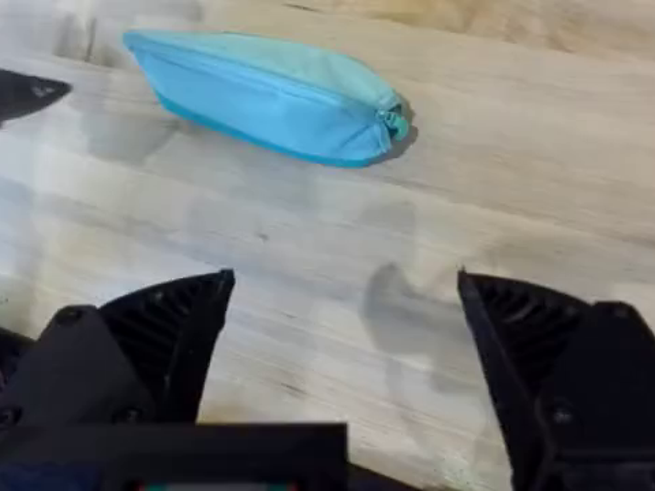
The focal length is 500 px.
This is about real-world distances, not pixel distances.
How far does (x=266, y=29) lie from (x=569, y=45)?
26.3cm

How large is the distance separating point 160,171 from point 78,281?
0.466ft

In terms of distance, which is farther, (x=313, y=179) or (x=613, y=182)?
(x=313, y=179)

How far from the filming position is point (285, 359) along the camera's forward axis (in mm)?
455

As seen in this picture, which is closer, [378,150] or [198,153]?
[378,150]

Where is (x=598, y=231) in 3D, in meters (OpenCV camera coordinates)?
(0.215, -0.011, 0.390)

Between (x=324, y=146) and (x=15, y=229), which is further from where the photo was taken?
(x=15, y=229)

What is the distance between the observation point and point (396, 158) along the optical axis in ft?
1.411

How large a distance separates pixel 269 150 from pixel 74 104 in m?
0.218

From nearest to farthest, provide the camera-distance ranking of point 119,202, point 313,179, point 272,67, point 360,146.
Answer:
point 272,67
point 360,146
point 313,179
point 119,202

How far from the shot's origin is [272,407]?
0.458 m

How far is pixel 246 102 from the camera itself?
392mm

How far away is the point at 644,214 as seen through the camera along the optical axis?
38.2 cm

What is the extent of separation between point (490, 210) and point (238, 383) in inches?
10.81

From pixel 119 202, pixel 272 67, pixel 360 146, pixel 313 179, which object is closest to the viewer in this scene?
pixel 272 67

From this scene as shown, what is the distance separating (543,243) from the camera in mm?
400

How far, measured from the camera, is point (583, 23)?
0.393 m

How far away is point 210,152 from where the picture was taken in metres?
0.474

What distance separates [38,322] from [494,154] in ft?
1.561

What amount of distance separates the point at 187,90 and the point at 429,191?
0.709ft

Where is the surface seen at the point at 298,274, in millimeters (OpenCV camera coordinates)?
(-26, 26, 452)

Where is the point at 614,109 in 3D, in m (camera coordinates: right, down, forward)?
(0.227, -0.108, 0.387)

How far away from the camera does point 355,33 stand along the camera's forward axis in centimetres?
43.9
